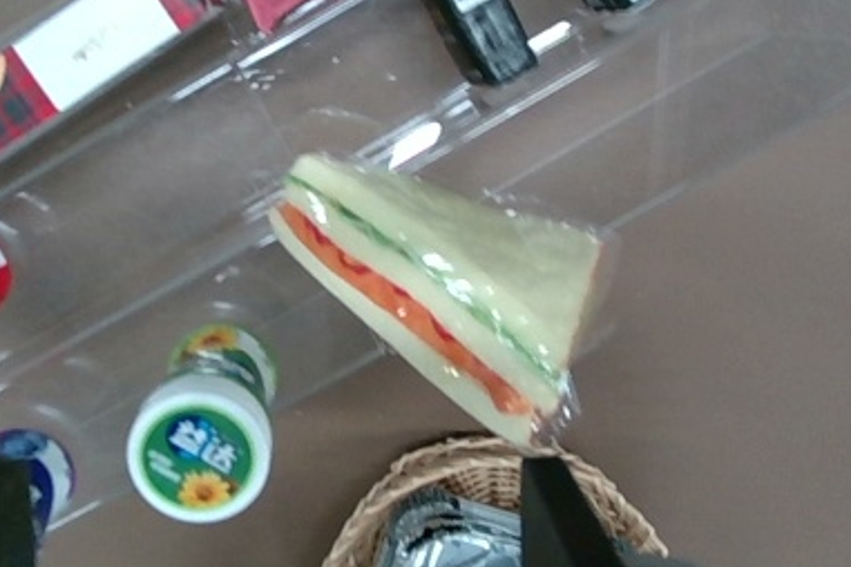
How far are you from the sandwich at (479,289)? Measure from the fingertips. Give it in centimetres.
My estimate: 17.6 cm.

